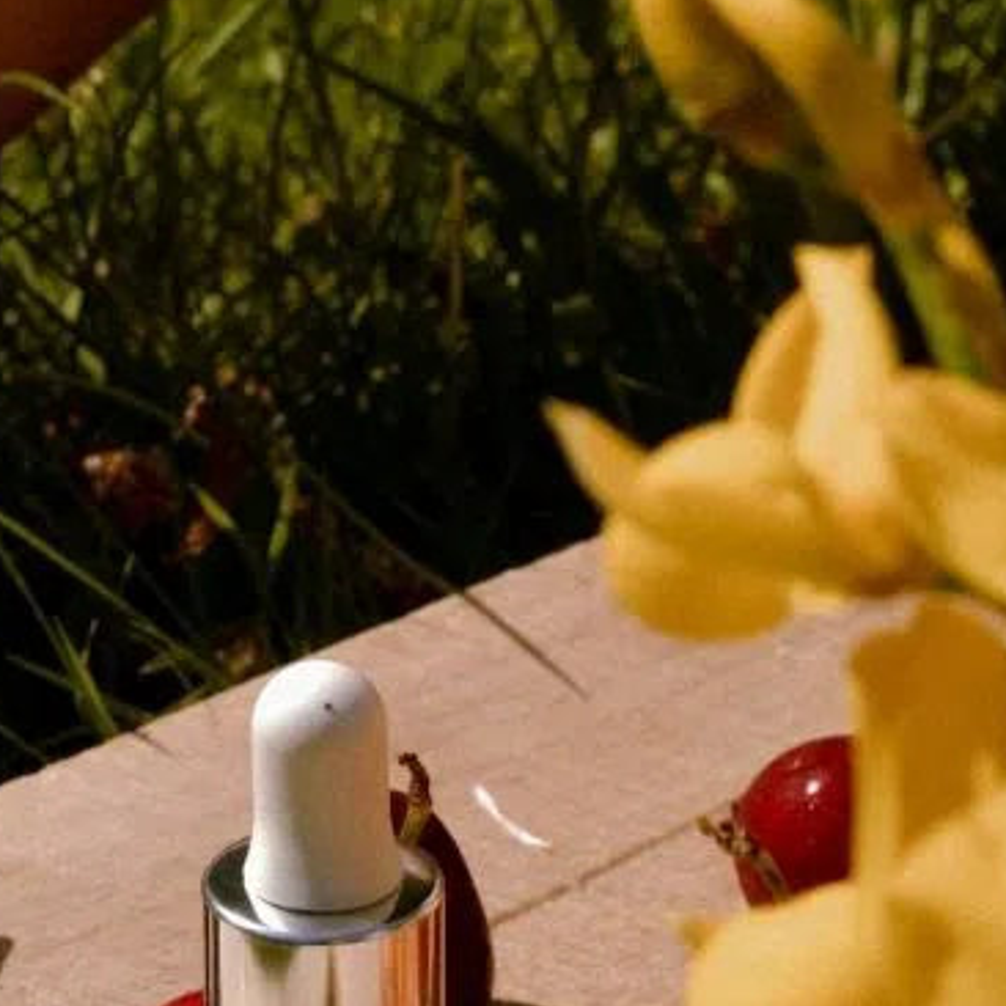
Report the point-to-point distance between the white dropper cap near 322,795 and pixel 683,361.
About 242 mm
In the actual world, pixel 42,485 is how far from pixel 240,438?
About 23 mm
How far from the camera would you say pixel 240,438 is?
About 688 mm
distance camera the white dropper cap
About 480 mm
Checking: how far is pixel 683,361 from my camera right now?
About 711 mm
